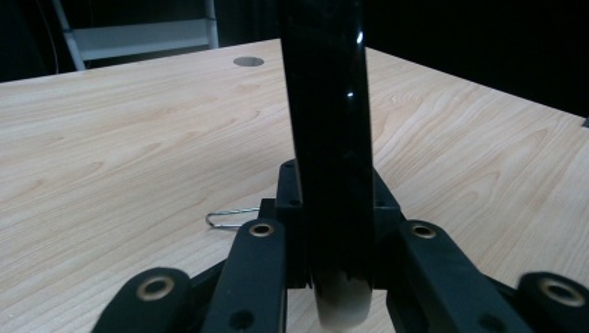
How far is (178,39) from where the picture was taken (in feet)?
5.695

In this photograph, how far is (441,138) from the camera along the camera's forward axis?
0.330 meters

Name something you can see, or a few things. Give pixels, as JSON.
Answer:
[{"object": "small wire clip", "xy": [229, 219]}]

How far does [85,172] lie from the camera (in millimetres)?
245

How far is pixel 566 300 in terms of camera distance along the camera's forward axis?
55 millimetres

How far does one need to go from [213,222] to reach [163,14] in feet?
5.856

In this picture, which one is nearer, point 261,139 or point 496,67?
point 261,139

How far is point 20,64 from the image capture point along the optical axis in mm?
1223

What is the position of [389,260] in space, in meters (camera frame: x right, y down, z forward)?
(0.025, 0.024, 0.079)

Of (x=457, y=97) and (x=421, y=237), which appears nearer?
(x=421, y=237)

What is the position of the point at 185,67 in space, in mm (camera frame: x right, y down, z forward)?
(-164, -150, 449)

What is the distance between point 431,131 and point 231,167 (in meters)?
0.228

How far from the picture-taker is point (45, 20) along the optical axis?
137.5 cm

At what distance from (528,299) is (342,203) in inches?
1.51

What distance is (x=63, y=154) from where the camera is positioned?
26.3 centimetres

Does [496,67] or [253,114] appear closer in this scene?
[253,114]

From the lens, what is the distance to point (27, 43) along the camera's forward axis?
1.185 meters
